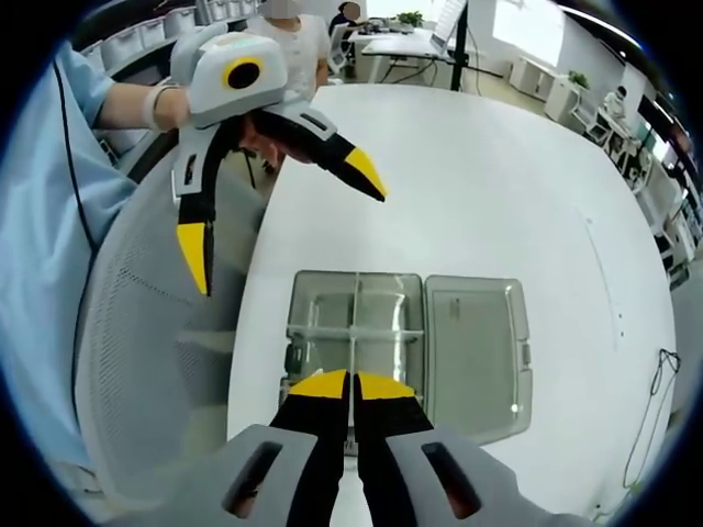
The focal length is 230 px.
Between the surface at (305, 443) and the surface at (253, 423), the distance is 20 cm.
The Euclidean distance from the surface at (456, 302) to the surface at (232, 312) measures 27 cm.
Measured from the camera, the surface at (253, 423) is 19 cm away.
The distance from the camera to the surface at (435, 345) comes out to 19 cm.
